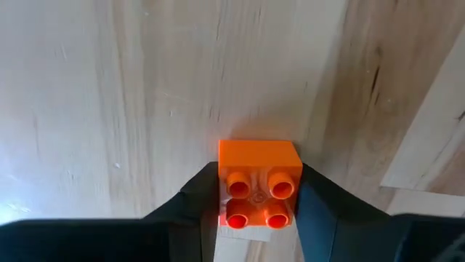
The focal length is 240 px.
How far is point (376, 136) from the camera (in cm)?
10.1
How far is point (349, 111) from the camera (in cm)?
9.6
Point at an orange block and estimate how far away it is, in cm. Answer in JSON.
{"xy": [259, 185], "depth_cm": 9.0}
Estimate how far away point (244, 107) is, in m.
0.096
